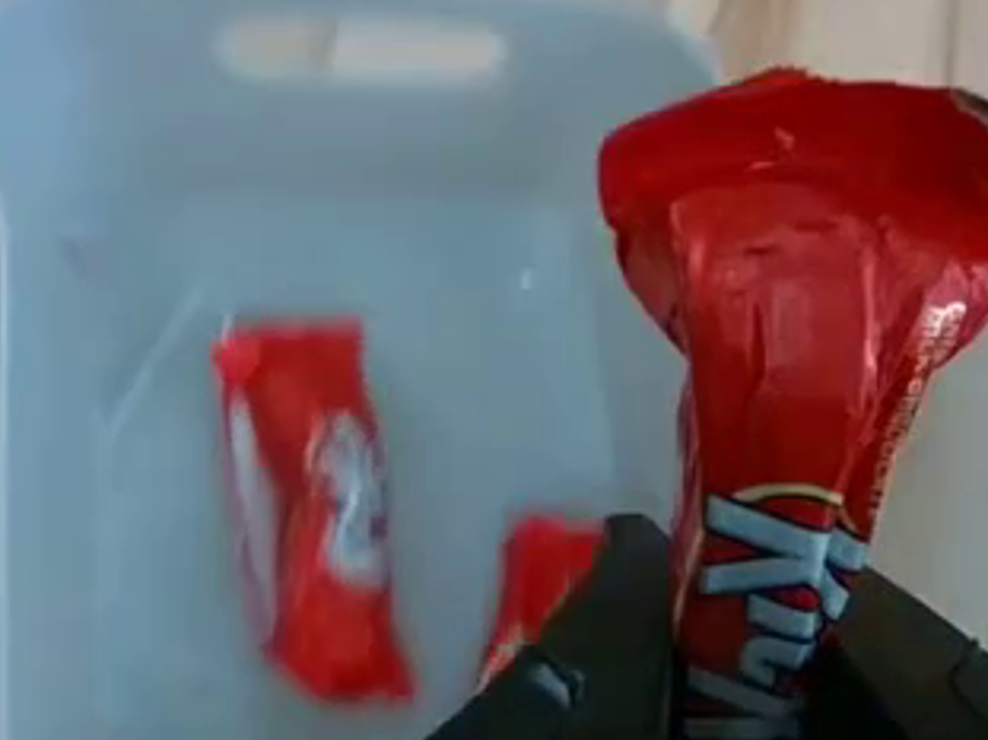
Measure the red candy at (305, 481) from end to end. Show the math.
Actual span ≈ 8.3 cm
Opposite edges: (284, 325), (336, 700)
Span in the image = √((336 - 284)² + (700 - 325)²) = 379 px
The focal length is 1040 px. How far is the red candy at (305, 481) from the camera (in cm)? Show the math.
Depth = focal length × actual span / span in the image = 1040 × 8.3 / 379 = 22.8 cm
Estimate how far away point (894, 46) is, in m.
0.339
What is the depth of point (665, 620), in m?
0.080
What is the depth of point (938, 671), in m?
0.072
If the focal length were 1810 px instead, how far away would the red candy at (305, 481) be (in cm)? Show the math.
Depth = focal length × actual span / span in the image = 1810 × 8.3 / 379 = 39.6 cm
